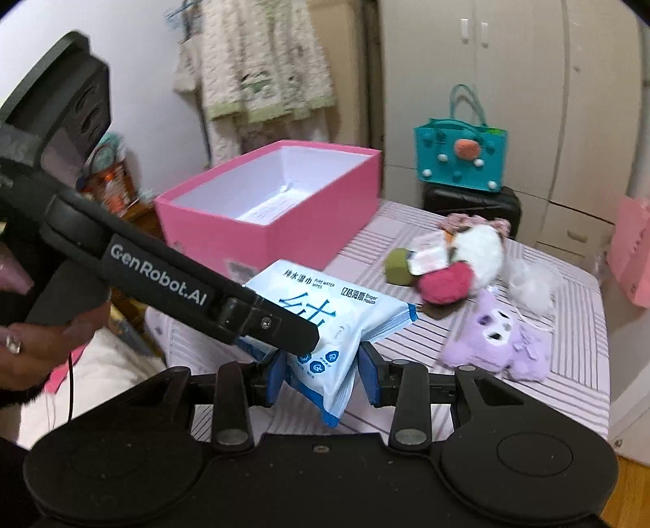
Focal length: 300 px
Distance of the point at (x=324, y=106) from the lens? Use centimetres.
Around 110.3 centimetres.
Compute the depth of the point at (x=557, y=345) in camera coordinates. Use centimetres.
I'd say 26.4 centimetres.
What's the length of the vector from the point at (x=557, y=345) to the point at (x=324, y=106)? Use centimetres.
I get 118.6 centimetres.
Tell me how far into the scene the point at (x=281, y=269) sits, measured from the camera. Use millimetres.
The depth is 223 millimetres.
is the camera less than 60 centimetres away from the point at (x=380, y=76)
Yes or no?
No
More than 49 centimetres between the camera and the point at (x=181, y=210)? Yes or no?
No
